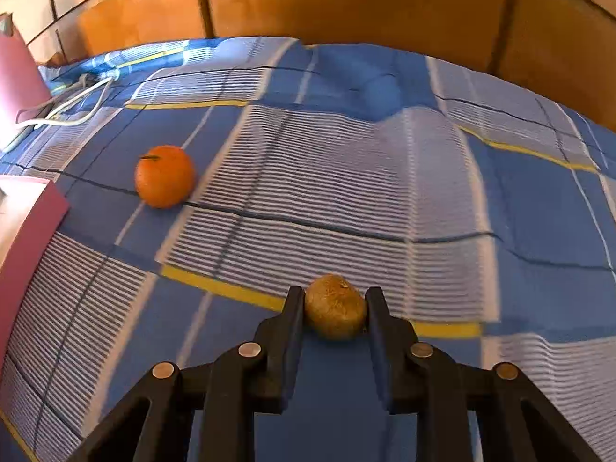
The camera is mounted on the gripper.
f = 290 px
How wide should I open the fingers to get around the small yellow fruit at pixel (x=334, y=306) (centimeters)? I'd estimate 2.6 centimeters.
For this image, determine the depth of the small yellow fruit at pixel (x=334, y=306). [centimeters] Approximately 10.5 centimeters.
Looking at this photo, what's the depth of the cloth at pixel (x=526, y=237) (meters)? The cloth at pixel (x=526, y=237) sits about 0.152 meters away.
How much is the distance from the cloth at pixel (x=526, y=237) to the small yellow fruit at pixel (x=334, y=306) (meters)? Close to 0.131 meters.
